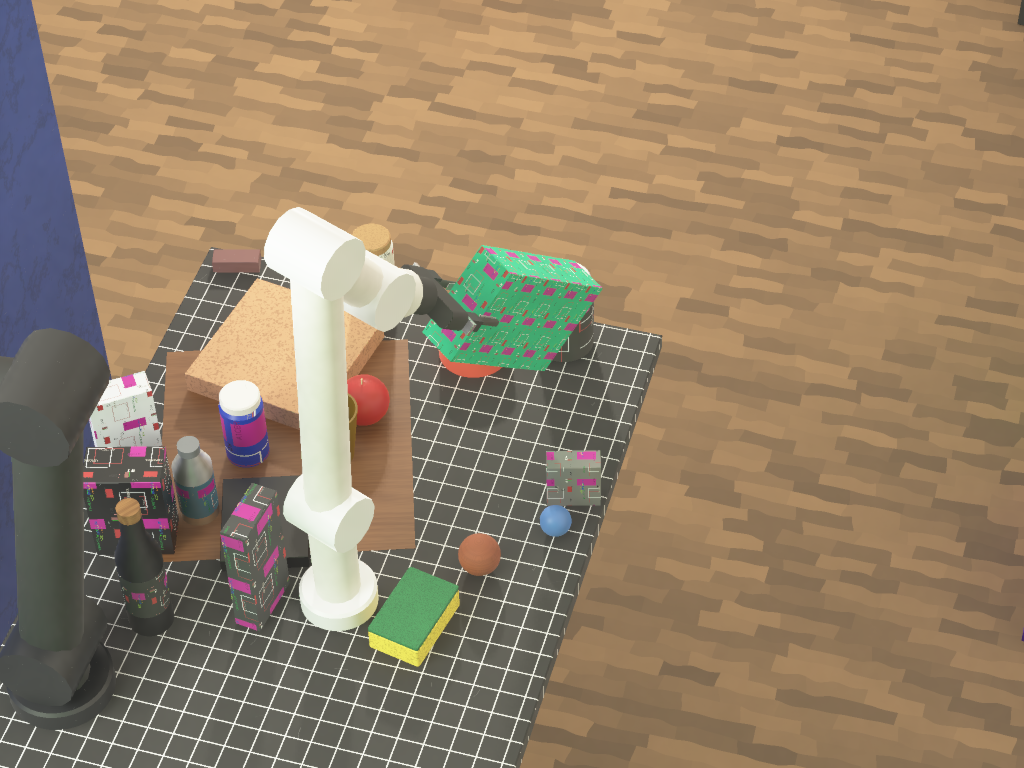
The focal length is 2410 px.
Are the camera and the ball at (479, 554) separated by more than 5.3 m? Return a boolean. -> False
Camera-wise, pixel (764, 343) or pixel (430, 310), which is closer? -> That's pixel (430, 310).
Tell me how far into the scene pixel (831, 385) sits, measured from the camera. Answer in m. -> Roughly 4.28 m.
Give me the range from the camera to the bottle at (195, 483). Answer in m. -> About 3.22 m from the camera.
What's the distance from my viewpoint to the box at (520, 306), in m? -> About 3.14 m from the camera.
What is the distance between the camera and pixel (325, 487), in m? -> 2.98 m from the camera.
